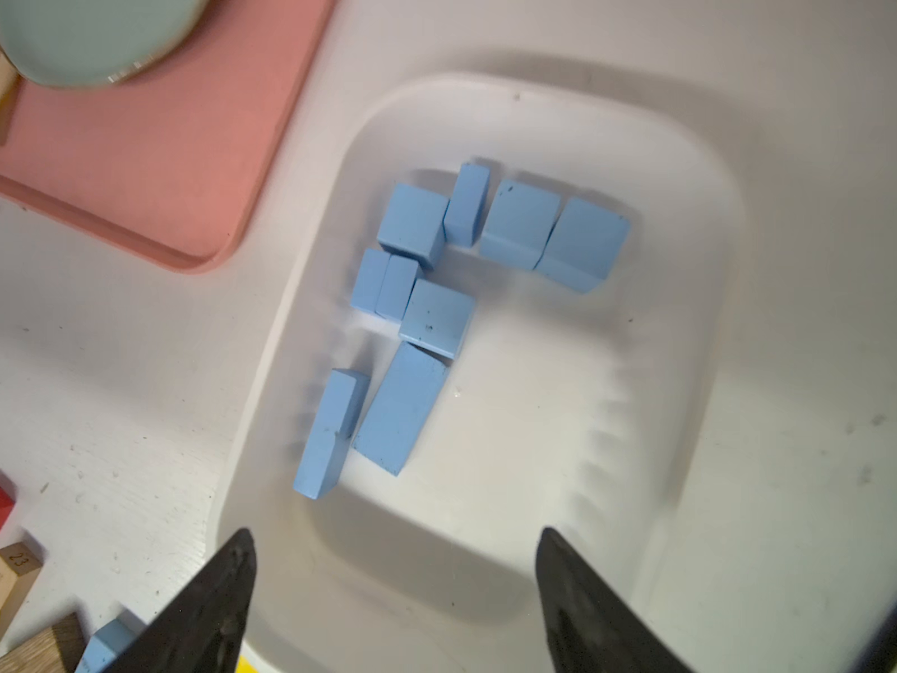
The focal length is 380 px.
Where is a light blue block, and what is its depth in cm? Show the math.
Pixel: (412, 384)
Edge pixels: (375, 396), (425, 420)
Apparent size = √((425 − 375)² + (420 − 396)²) = 55 px
True size ≈ 2.9 cm
Distance from the camera = focal length × true size ÷ apparent size = 380 × 2.9 ÷ 55 = 20.0 cm
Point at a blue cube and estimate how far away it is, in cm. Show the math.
Pixel: (524, 208)
Edge pixels: (488, 215), (549, 235)
Apparent size = √((549 − 488)² + (235 − 215)²) = 64 px
True size ≈ 3.0 cm
Distance from the camera = focal length × true size ÷ apparent size = 380 × 3.0 ÷ 64 = 17.8 cm
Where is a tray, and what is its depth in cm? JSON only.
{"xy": [558, 438], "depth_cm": 19.7}
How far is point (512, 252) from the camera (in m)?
0.188
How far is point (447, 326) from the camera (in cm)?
18.3
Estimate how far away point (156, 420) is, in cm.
24.4
